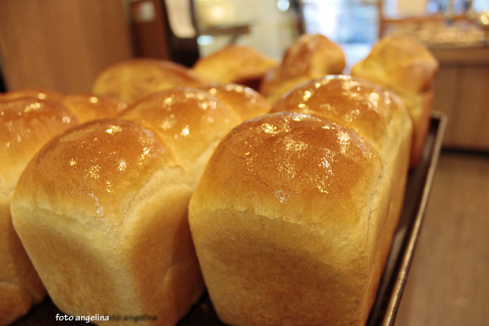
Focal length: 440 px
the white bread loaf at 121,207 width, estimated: 11 cm
